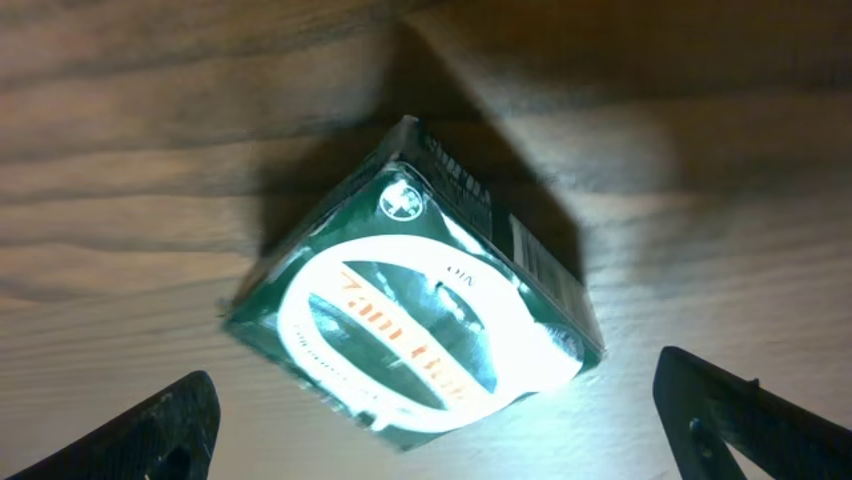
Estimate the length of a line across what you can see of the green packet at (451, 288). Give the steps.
True size ≈ 6.3 cm
Endpoints: (335, 407), (518, 222)
Size in pixels = √((518 - 335)² + (407 - 222)²) = 260 px
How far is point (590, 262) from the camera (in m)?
0.106
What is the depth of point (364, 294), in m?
0.088
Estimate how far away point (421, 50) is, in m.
0.086
